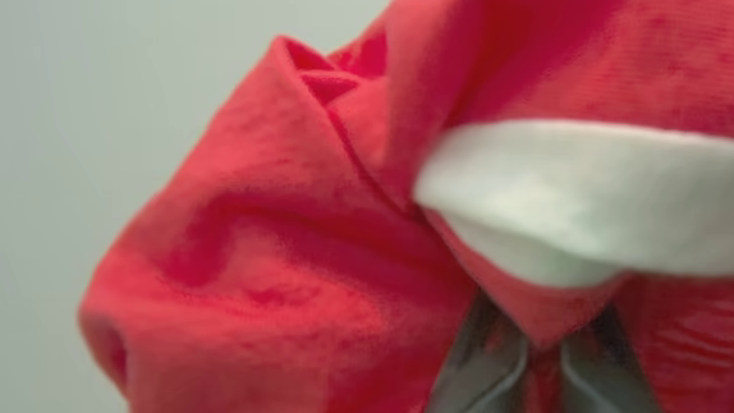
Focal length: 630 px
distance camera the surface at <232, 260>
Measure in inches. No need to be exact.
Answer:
Depth: 4 in.
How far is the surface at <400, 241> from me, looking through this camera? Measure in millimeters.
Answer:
It's roughly 86 mm from the lens.
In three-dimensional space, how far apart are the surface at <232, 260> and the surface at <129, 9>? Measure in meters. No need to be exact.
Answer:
About 0.64 m apart.
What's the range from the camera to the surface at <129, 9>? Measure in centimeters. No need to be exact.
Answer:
67 cm, roughly.
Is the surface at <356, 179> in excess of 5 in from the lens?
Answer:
no
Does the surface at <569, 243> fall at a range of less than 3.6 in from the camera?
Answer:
yes
